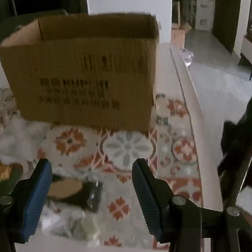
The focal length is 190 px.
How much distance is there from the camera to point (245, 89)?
5.604 ft

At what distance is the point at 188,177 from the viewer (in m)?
0.253

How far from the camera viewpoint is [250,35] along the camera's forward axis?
5.537 feet

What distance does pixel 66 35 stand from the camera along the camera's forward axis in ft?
1.110

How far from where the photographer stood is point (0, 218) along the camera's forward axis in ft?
0.188

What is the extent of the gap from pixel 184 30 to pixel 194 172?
1.705m

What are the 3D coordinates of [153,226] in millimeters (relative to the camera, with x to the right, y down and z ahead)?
(14, 44, 77)

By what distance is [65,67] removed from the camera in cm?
23.4

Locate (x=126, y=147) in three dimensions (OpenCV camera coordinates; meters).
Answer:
(0.002, 0.032, 0.290)

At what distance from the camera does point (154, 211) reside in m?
0.081

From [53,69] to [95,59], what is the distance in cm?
6.1

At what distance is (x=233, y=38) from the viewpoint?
217.1 cm

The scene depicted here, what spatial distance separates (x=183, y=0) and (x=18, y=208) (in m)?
4.036

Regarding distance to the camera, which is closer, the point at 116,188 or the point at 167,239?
the point at 167,239

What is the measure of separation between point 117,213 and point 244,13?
2566 millimetres

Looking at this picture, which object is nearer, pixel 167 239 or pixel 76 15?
pixel 167 239

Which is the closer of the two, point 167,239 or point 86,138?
point 167,239
